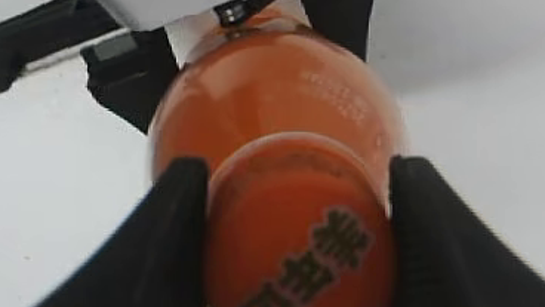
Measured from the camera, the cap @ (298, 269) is 10 cm away.
